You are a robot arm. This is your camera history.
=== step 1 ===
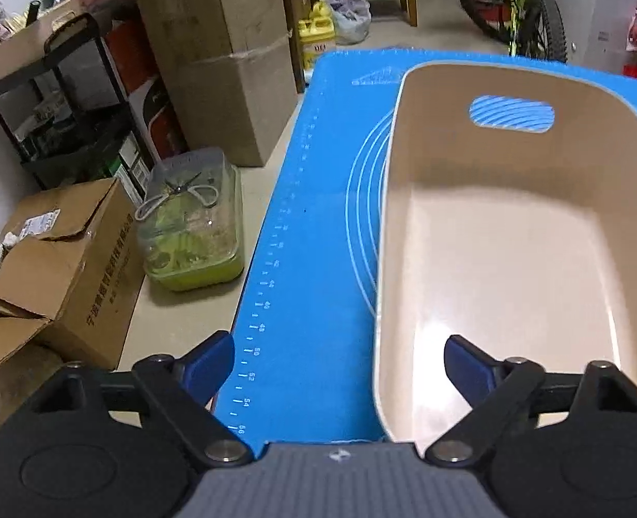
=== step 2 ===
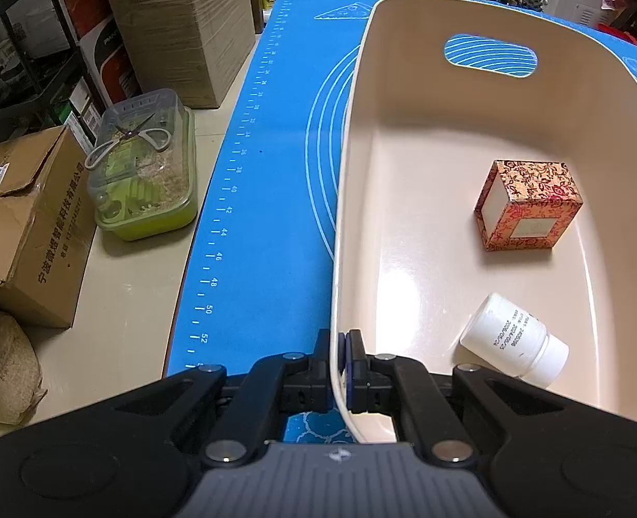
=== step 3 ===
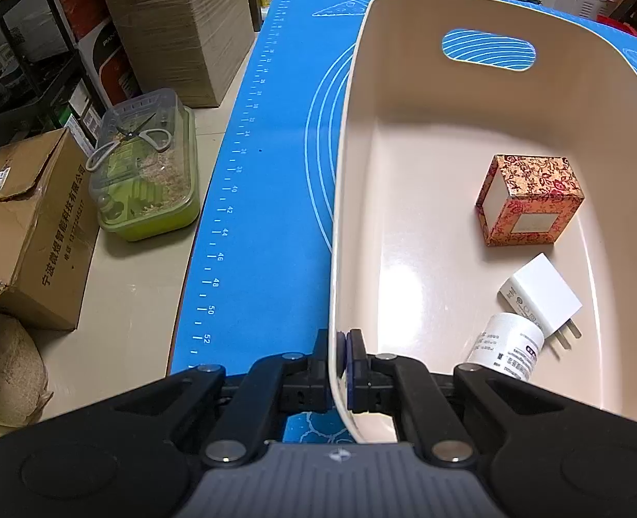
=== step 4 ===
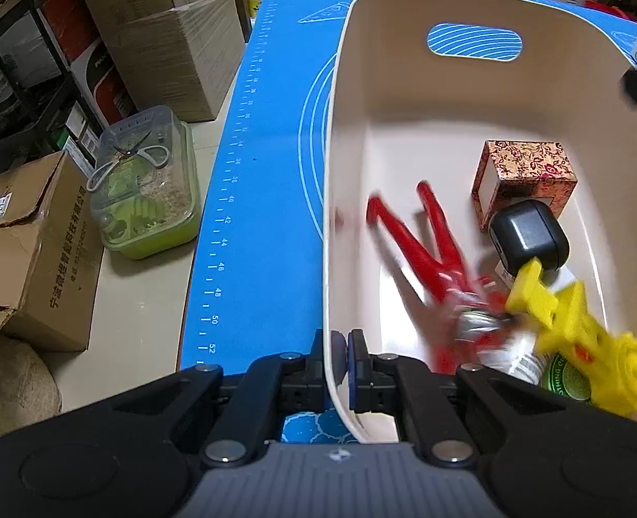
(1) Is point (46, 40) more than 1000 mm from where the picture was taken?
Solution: No.
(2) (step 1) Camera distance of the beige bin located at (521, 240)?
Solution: 289 mm.
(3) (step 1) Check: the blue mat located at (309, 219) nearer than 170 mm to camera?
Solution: No.
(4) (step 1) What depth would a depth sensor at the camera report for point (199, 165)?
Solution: 854 mm.
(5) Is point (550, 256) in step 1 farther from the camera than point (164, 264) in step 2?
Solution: No.
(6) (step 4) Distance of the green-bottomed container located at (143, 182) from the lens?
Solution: 713 mm.
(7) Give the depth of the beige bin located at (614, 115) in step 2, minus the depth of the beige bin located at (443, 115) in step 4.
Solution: -90 mm.
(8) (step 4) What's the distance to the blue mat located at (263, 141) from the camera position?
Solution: 313 mm.
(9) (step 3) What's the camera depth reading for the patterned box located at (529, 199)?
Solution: 201 mm.
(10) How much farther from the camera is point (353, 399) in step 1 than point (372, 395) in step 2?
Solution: 140 mm.
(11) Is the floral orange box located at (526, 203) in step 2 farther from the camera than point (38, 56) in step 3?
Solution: No.
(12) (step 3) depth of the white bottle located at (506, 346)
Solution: 177 mm.
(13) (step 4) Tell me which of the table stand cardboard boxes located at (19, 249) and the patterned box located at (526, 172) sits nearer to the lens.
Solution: The patterned box.
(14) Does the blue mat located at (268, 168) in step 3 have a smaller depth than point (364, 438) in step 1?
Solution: No.
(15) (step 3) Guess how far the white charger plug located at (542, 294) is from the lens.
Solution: 201 mm.
